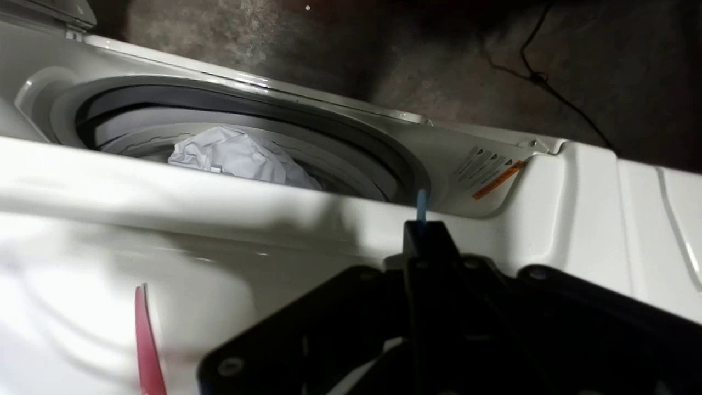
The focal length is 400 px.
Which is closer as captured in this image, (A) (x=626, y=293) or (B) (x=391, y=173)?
(A) (x=626, y=293)

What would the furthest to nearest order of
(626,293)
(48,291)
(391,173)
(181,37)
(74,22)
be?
(181,37), (391,173), (74,22), (626,293), (48,291)

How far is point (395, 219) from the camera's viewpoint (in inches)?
12.91

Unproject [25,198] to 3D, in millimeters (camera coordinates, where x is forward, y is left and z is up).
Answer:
(249, 203, 1)

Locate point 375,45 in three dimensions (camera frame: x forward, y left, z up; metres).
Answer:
(1.158, -0.060, 0.444)

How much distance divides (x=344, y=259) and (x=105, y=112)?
425 mm

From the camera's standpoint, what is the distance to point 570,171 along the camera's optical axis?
1.283 feet

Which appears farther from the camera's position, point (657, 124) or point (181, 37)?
point (657, 124)

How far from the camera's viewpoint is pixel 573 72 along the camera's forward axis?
127.6cm

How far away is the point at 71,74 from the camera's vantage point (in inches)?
19.01

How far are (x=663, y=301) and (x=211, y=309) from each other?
14.74 inches

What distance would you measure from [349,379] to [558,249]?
11.98 inches

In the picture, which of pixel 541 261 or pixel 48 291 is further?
pixel 541 261

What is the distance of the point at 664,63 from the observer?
132.3 cm

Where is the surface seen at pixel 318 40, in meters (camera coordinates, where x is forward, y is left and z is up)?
(1.130, 0.101, 0.449)

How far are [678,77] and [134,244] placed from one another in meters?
1.693

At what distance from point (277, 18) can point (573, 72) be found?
0.925 meters

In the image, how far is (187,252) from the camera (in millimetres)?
265

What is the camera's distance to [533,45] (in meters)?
1.231

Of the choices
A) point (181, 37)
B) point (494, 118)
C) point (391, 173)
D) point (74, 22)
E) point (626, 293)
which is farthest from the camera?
point (494, 118)

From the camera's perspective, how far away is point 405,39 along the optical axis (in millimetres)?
1163

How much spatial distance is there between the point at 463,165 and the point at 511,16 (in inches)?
36.08

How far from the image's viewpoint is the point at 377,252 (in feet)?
1.019
